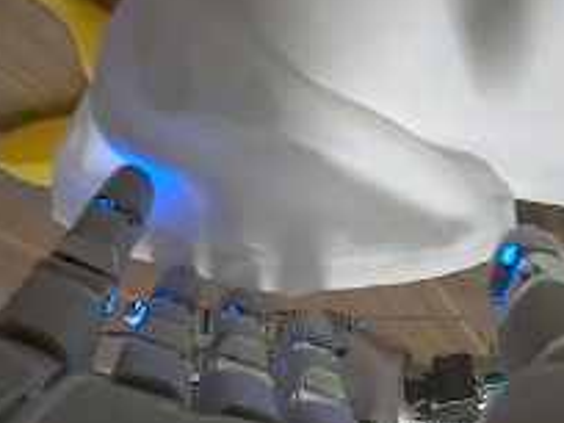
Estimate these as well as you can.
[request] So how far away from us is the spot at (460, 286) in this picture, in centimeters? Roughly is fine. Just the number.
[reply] 49
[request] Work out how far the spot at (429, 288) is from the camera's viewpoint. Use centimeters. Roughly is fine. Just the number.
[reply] 51
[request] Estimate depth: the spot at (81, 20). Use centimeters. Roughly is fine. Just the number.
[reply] 26
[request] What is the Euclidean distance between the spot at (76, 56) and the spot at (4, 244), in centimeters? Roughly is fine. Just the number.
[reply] 32
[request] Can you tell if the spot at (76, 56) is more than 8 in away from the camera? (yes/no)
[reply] yes
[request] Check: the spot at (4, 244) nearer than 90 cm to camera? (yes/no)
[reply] yes
